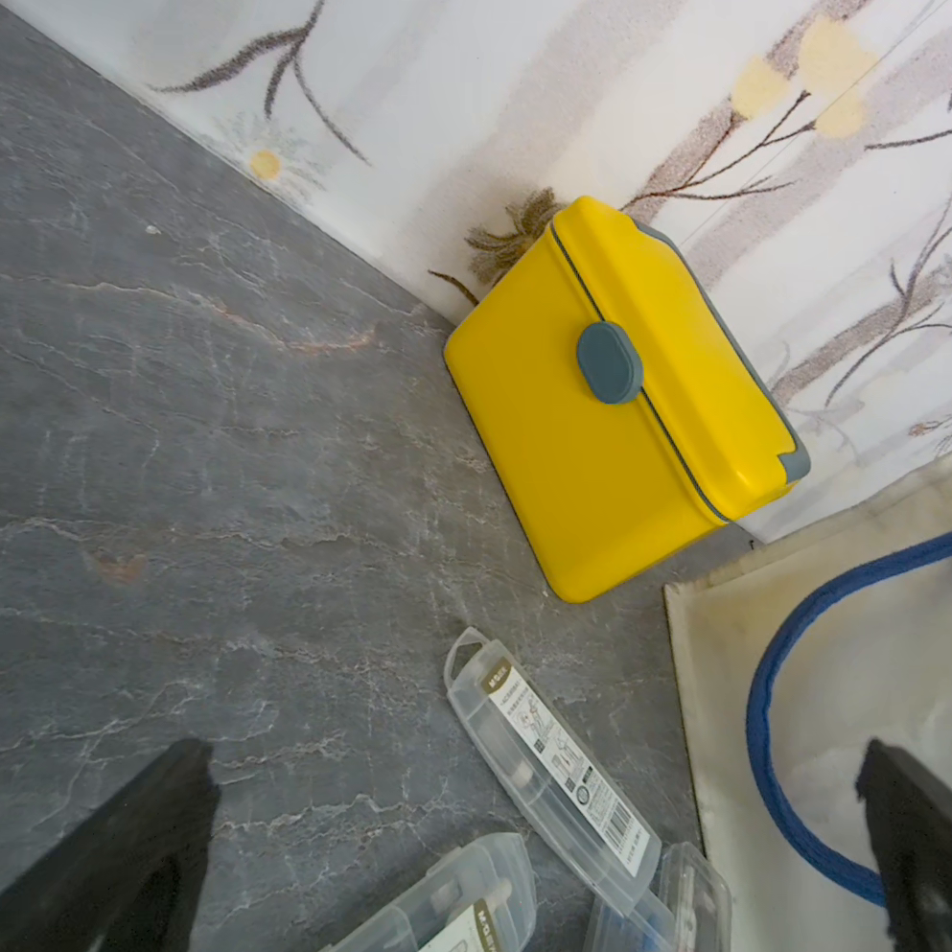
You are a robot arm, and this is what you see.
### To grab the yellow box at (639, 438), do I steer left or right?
Right.

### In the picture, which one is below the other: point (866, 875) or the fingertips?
Point (866, 875).

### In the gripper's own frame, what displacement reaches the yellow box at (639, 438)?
5.9 cm right, 9.5 cm down, 25.9 cm forward.

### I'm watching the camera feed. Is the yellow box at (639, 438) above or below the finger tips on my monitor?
Above.

